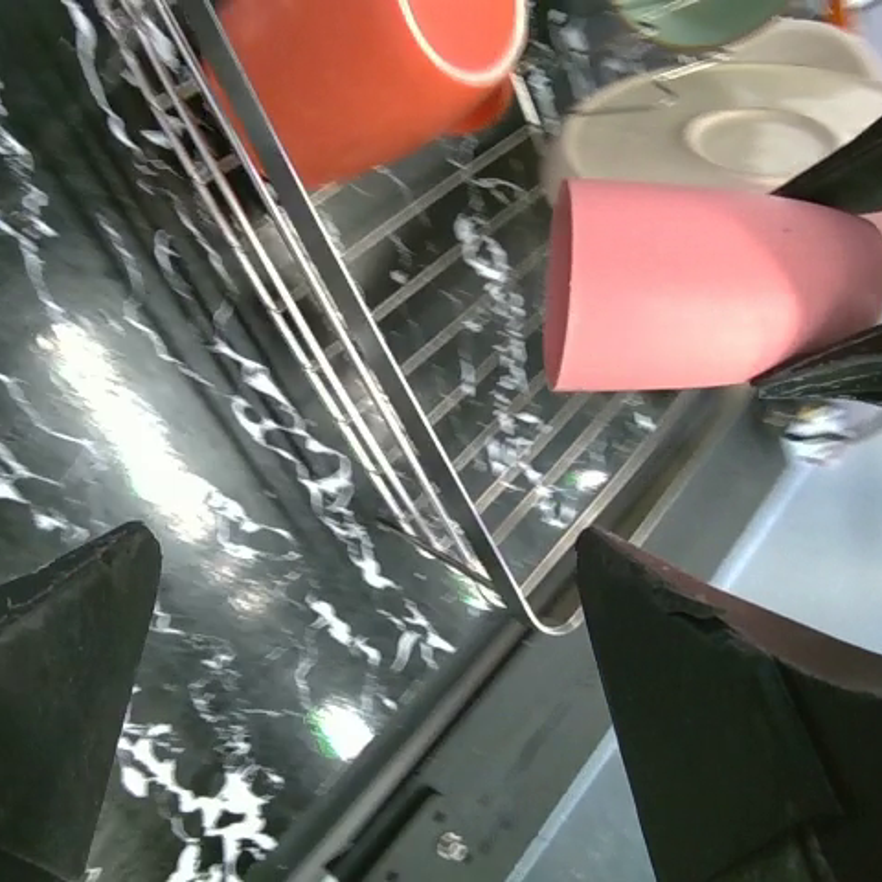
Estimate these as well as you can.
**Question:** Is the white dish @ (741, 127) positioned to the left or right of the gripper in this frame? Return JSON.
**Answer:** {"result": "right"}

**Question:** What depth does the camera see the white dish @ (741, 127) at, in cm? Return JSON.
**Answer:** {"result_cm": 35.9}

